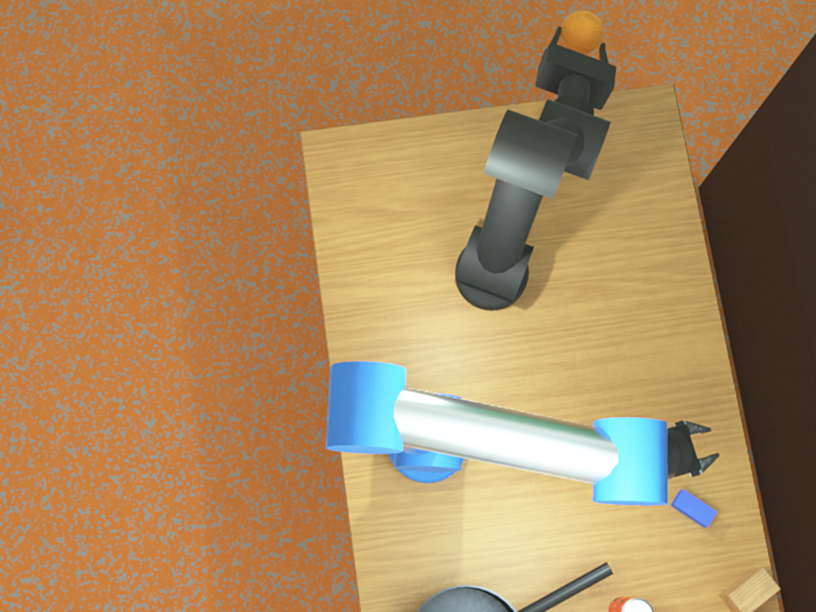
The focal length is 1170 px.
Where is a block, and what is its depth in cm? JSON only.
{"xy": [693, 508], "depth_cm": 202.7}
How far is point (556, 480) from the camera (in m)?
2.06
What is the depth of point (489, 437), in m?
1.66
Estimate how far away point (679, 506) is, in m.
2.03
